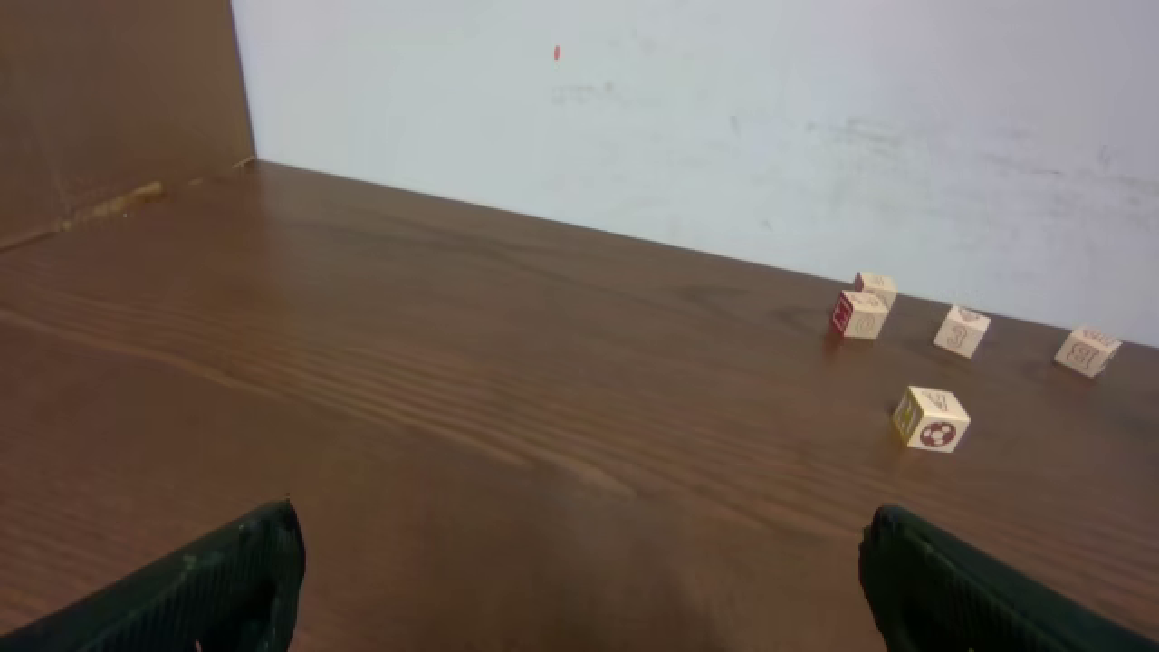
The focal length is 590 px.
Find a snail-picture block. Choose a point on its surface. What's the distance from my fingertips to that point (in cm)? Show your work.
Where the fingertips would meet: at (577, 535), depth ≈ 9.5 cm
Snail-picture block: at (931, 419), depth ≈ 37.2 cm
Ahead = object depth − fingertip depth = 37.2 − 9.5 = 27.7 cm
Right of the fingertips ≈ 22.3 cm
Down from the fingertips ≈ 2.5 cm
Straight-line distance = √(ahead² + right² + down²) = √(27.7² + 22.3² + 2.5²) = 35.6 cm
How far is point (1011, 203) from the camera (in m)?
0.523
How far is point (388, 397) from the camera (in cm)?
37.0
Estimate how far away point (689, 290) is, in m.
0.540
